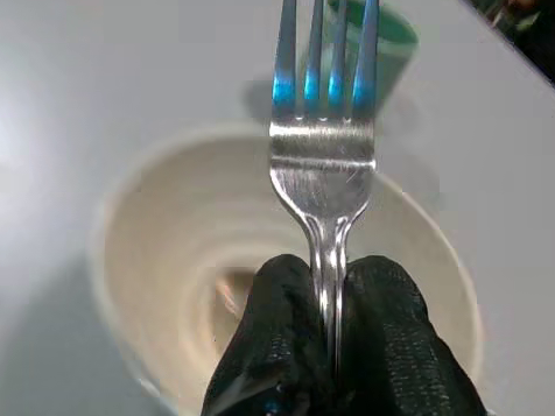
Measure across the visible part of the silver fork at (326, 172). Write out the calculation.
Real size ≈ 2.5 cm
Edges: (269, 171), (373, 174)
Size in pixels = √((373 - 269)² + (174 - 171)²) = 104 px
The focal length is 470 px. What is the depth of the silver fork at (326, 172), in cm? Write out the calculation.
Depth = focal length · real size / size in pixels = 470 · 2.5 / 104 = 11.3 cm
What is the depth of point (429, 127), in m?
0.418
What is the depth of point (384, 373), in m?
0.064
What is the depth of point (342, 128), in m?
0.117
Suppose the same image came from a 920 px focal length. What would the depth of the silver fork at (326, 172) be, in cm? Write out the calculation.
Depth = focal length · real size / size in pixels = 920 · 2.5 / 104 = 22.1 cm
